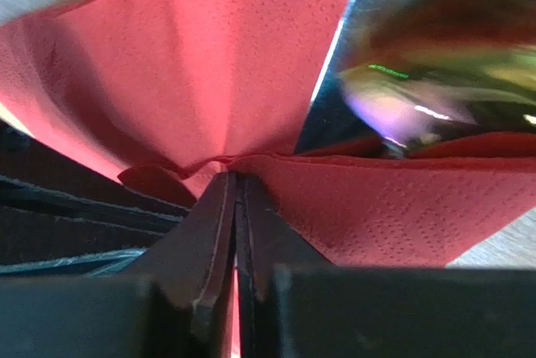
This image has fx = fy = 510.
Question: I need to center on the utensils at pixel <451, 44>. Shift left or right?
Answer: right

